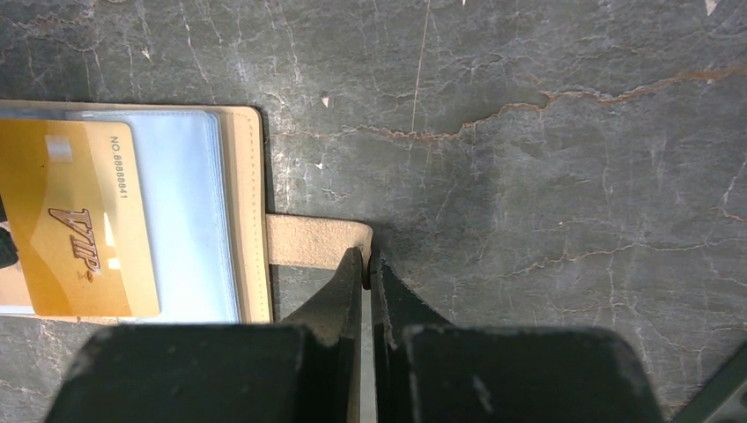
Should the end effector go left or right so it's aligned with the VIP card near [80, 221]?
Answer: left
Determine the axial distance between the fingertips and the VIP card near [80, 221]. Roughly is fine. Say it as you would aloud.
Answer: thirteen millimetres
